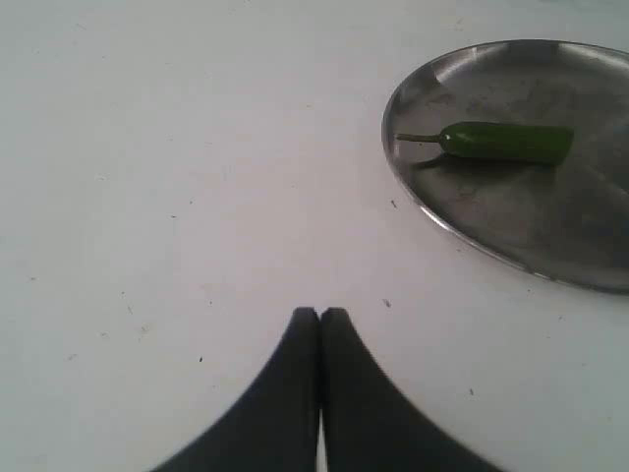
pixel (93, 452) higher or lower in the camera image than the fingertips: lower
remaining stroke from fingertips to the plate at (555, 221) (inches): 6.8
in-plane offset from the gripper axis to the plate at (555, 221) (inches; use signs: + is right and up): 5.7, -1.4
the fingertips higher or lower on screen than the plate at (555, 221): lower
